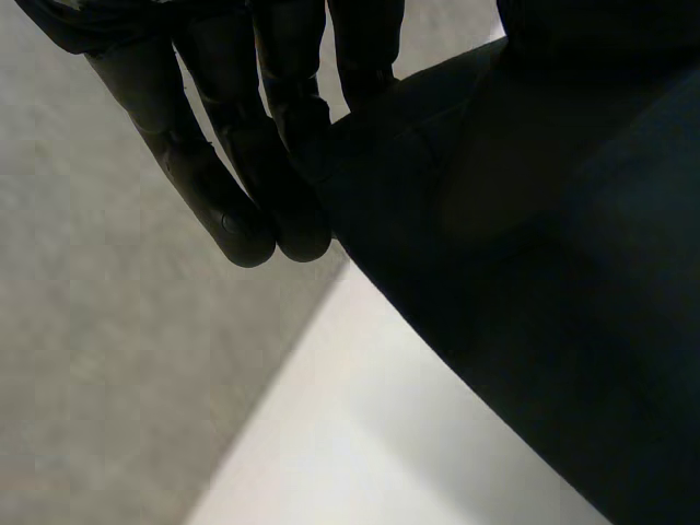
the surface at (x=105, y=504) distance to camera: 56 centimetres.
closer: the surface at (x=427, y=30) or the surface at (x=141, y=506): The surface at (x=141, y=506).
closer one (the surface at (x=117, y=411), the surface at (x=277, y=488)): The surface at (x=277, y=488).
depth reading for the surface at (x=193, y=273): 59 centimetres.
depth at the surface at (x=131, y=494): 58 centimetres.
